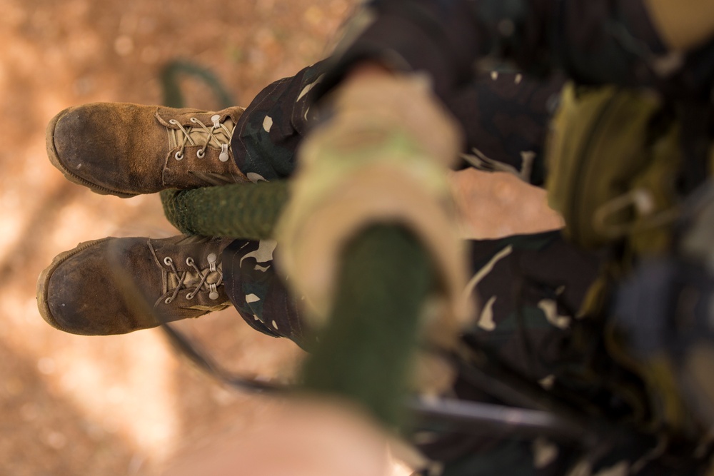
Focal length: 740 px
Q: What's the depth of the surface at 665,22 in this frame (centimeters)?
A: That's 49.9 cm.
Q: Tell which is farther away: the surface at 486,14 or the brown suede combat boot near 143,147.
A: Farther: the brown suede combat boot near 143,147
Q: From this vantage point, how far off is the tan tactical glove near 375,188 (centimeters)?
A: It's about 41.0 cm away.
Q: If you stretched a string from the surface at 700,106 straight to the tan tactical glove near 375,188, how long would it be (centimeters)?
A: ~27.0 cm
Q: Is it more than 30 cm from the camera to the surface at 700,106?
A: yes
